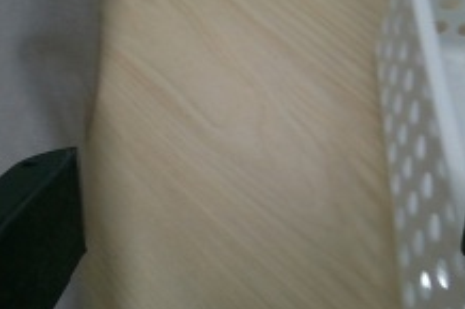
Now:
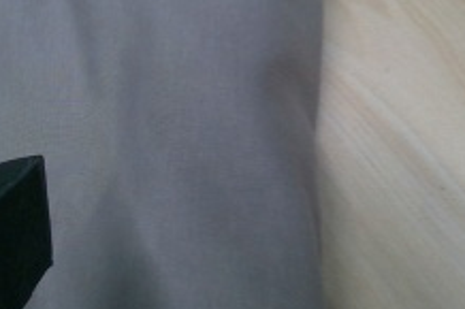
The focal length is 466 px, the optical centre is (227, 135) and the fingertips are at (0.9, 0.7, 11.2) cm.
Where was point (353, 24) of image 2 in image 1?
[130, 14]
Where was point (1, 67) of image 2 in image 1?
out of view
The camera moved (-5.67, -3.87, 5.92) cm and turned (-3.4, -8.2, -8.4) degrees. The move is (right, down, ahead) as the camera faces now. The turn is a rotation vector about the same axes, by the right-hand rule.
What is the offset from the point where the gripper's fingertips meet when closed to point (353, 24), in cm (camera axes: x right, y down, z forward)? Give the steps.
In image 1: (130, 14)
Lens distortion: small
With the camera's turn undone = (130, 14) rotated by (3.4, 8.2, 8.4) degrees = (217, -22)
Parallax in x = 217 - 353 = -136 px
Pixels from centre = 217 - 227 = -10 px
Depth = (focal length × move right - pixels from centre × move ahead) / parallax = (466 × (-5.67) - (-10) × 5.92) / (-136) = (-2642.22 - (-59.2)) / (-136) = -2583.02 / (-136) = 19.0 cm
Right of the camera = (x - centre x) × depth / focal length = (353 - 227) × 19.0 / 466 = 5.1 cm
Down from the camera = (y - centre y) × depth / focal length = (24 - 135) × 19.0 / 466 = -4.5 cm
From the fingertips = (right, down, depth) - fingertips = (5.1, -4.5, 19.0) - (0.9, 0.7, 11.2) = (4.2, -5.2, 7.8) cm
Would closing now pinch that exact spot? no
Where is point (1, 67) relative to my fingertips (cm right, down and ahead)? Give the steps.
In image 1: out of view, so can't triangulate
Estimated depth ≈ 15.1 cm
Right of the camera = (x - centre x) × depth / focal length = (1 - 227) × 15.1 / 466 = -7.3 cm
Down from the camera = (y - centre y) × depth / focal length = (67 - 135) × 15.1 / 466 = -2.2 cm
From the fingertips = (right, down, depth) - fingertips = (-7.3, -2.2, 15.1) - (0.9, 0.7, 11.2) = (-8.2, -2.9, 3.9) cm
Would closing now pinch that exact spot? no
